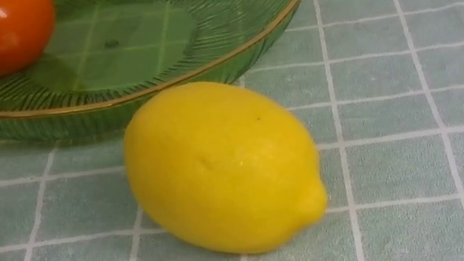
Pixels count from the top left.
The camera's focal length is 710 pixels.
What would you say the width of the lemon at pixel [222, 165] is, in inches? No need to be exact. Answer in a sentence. A grasp on the lemon at pixel [222, 165] requires a jaw opening of about 3 in.
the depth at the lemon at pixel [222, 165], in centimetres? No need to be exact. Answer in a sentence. In camera coordinates, the lemon at pixel [222, 165] has a depth of 26 cm.
